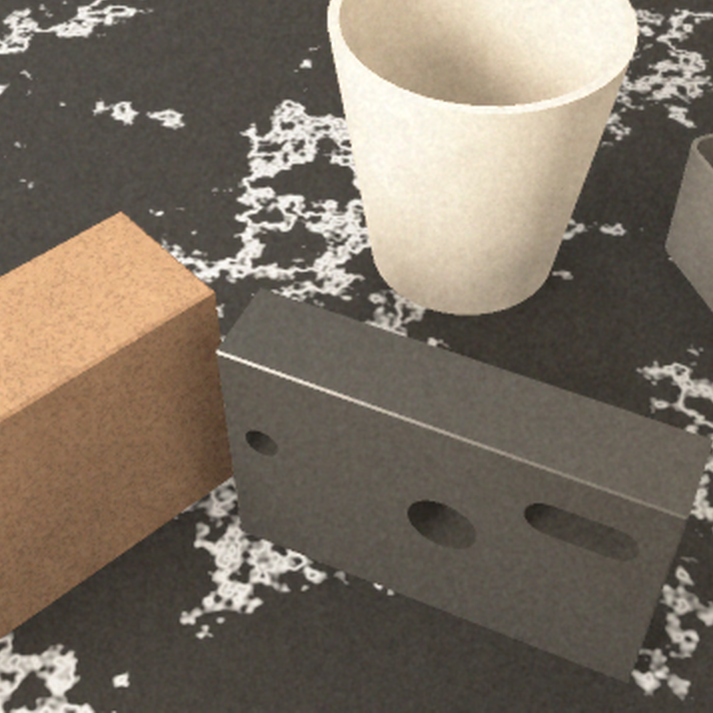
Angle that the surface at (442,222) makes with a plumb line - 8 deg
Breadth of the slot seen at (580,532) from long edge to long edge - 0.011m
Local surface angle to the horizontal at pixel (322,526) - 90 deg
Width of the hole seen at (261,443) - 0.009m
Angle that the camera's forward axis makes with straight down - 41 deg
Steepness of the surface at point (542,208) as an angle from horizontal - 81 deg
